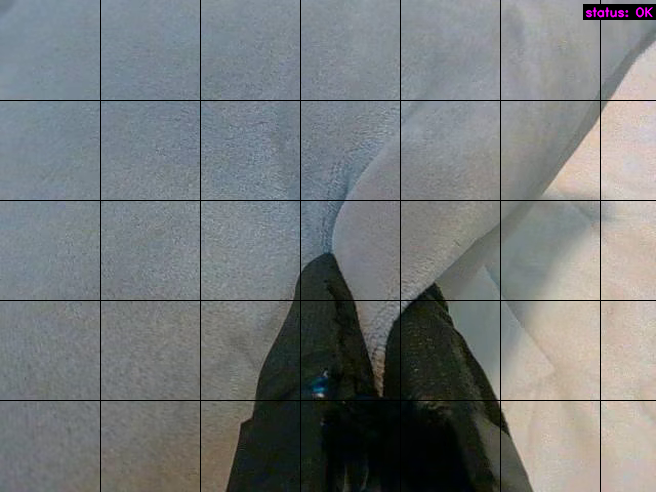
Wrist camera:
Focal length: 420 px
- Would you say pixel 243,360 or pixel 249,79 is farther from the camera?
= pixel 249,79
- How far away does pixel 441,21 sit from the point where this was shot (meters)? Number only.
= 0.122
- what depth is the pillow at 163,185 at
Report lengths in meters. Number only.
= 0.105
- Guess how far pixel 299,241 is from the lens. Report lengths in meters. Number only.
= 0.102
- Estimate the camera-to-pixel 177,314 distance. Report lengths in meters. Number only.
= 0.090
